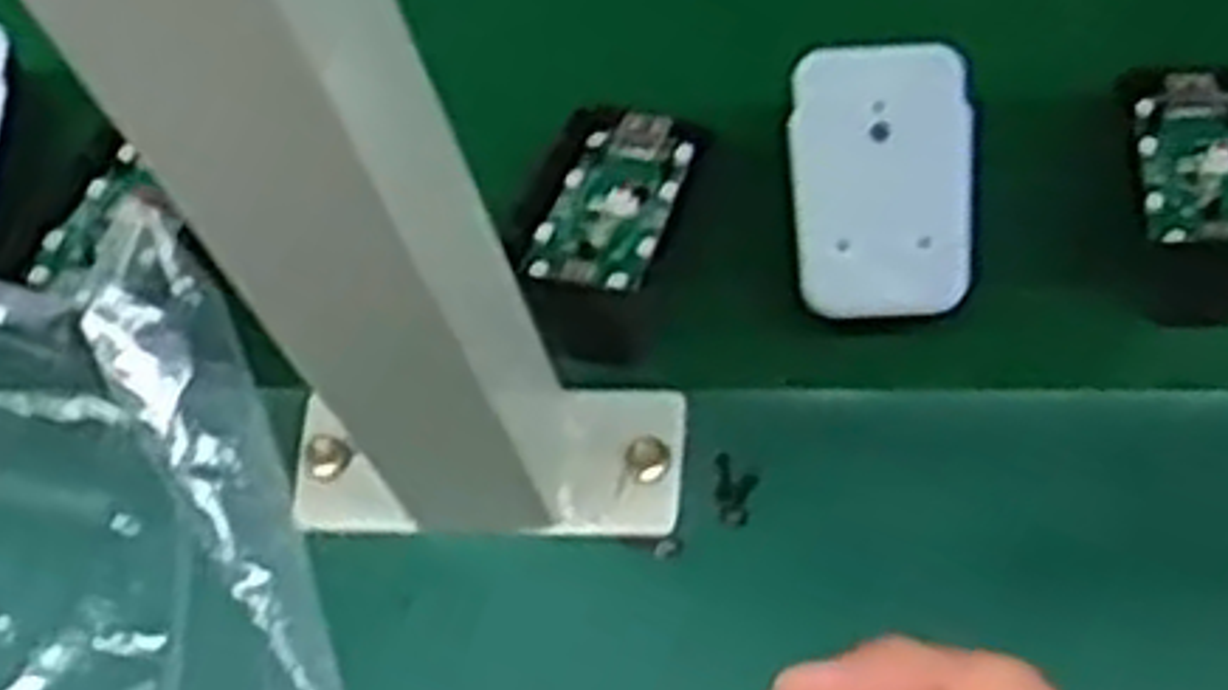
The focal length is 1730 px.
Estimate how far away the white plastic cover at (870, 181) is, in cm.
44.9
